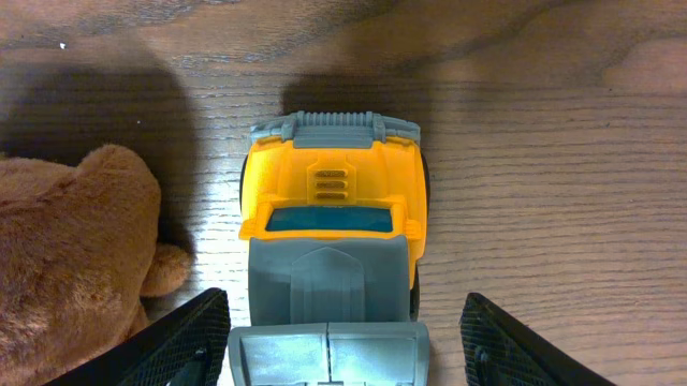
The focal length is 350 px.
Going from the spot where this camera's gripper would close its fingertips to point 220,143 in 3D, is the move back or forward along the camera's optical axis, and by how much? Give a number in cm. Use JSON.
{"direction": "forward", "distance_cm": 4.4}

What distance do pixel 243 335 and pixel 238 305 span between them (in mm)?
96

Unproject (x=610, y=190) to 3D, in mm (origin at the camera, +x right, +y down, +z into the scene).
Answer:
(112, 0, 143)

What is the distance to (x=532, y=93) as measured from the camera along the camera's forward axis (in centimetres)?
13.0

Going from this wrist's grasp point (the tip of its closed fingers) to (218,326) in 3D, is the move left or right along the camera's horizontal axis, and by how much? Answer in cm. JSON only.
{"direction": "left", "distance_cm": 3.1}

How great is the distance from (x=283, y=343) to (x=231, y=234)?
8.6cm

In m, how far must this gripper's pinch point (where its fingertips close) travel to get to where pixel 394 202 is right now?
0.035

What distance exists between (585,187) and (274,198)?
129 mm

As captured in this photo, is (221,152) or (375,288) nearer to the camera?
(375,288)

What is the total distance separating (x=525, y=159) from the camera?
0.139 m

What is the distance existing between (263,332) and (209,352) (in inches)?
0.72

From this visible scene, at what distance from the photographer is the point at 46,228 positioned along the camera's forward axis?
97mm

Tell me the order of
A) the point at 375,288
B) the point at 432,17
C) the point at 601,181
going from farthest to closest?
the point at 601,181
the point at 432,17
the point at 375,288

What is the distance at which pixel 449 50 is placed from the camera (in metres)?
0.126

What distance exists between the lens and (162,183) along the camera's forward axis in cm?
14.6

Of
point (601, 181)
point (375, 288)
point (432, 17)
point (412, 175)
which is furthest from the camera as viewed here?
point (601, 181)

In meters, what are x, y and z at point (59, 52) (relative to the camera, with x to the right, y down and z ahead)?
(-0.104, -0.052, 0.128)

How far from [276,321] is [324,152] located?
4.5cm

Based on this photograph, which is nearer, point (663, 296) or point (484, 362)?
point (484, 362)

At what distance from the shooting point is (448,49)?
0.126 m

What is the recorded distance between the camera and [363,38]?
125 millimetres

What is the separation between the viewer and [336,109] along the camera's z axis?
13.4 centimetres

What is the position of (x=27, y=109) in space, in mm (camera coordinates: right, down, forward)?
(-123, -32, 136)

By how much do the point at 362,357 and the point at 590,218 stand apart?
12.7 centimetres

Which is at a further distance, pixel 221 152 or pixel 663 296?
pixel 663 296

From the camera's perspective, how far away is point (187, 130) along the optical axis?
138 millimetres

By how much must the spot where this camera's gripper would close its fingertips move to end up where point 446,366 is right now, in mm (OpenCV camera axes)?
(55, 56, 85)
